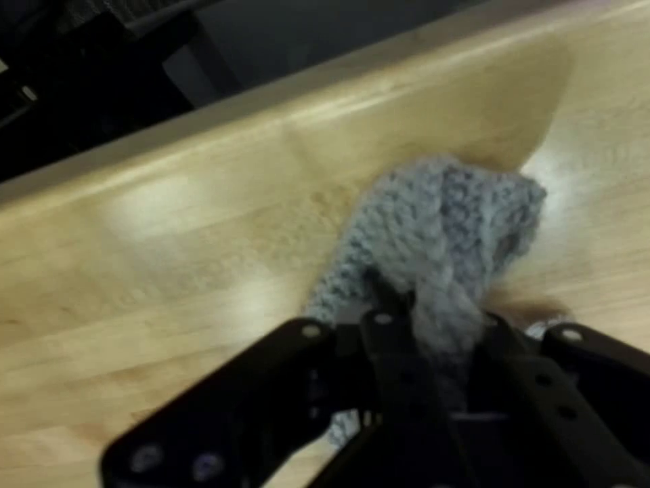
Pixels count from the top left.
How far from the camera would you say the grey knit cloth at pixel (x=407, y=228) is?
approximately 5.3 inches

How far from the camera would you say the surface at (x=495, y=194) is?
approximately 5.3 inches

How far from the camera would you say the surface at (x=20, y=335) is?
approximately 7.9 inches

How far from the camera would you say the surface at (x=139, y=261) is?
approximately 6.9 inches

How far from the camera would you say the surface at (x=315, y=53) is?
approximately 42.8 inches

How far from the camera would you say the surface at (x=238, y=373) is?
approximately 4.0 inches

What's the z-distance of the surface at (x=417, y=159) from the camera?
approximately 5.7 inches

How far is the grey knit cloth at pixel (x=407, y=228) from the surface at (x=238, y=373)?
approximately 2.4 inches

